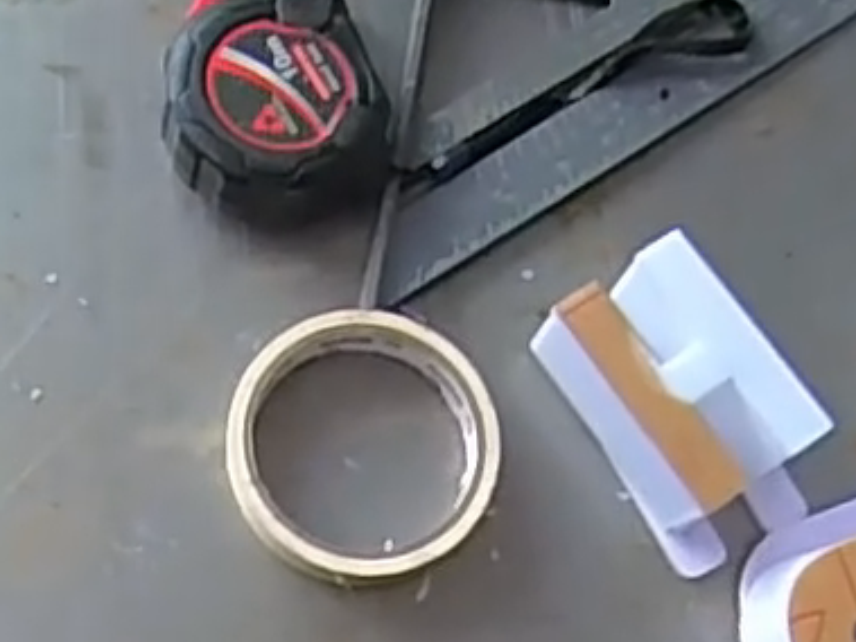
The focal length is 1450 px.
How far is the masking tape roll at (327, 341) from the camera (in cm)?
49.5
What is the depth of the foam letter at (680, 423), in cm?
49.2
